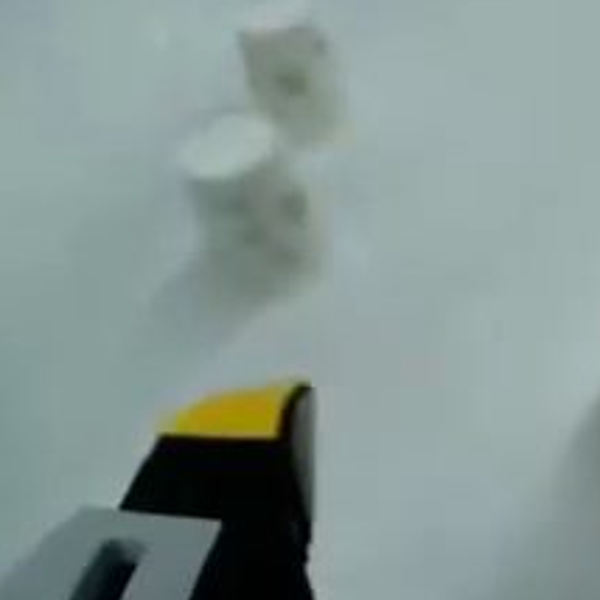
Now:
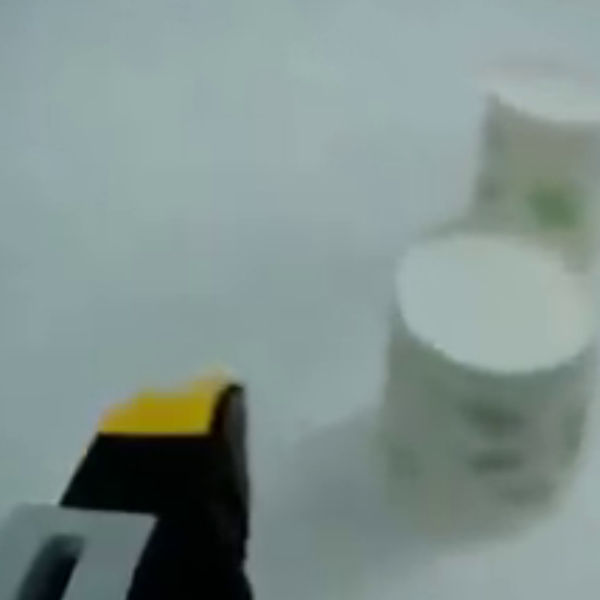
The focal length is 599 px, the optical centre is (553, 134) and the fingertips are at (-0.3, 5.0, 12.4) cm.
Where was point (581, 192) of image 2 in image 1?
[303, 69]
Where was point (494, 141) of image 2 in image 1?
[246, 57]
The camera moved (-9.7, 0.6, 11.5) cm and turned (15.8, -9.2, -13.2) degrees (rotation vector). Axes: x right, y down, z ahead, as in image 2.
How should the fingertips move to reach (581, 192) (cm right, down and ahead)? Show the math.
Same point in image 1: (303, 69)
Lens distortion: too large to triangulate
Depth ≈ 22.7 cm
Right of the camera = (x - centre x) · depth / focal length = (581 - 553) · 22.7 / 599 = 1.1 cm
Down from the camera = (y - centre y) · depth / focal length = (192 - 134) · 22.7 / 599 = 2.2 cm
Offset = (right, down, depth) - fingertips = (1.1, 2.2, 22.7) - (-0.3, 5.0, 12.4) = (1.4, -2.8, 10.3) cm
Would the fingertips close on that exact spot? no
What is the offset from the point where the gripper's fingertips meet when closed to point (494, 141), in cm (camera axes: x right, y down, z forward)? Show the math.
Same point in image 1: (246, 57)
Lens distortion: too large to triangulate
Depth ≈ 22.5 cm
Right of the camera = (x - centre x) · depth / focal length = (494 - 553) · 22.5 / 599 = -2.2 cm
Down from the camera = (y - centre y) · depth / focal length = (141 - 134) · 22.5 / 599 = 0.3 cm
Offset = (right, down, depth) - fingertips = (-2.2, 0.3, 22.5) - (-0.3, 5.0, 12.4) = (-1.9, -4.7, 10.1) cm
Would the fingertips close on that exact spot? no
